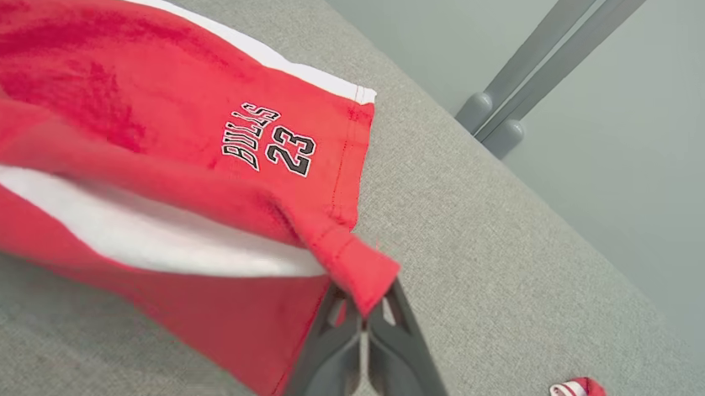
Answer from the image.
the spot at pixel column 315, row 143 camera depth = 31 centimetres
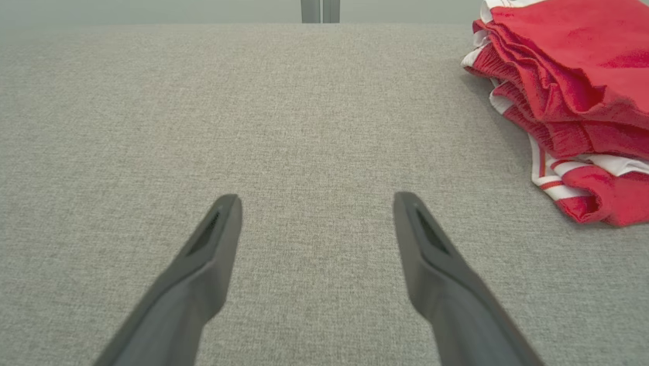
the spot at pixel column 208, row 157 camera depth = 26 centimetres
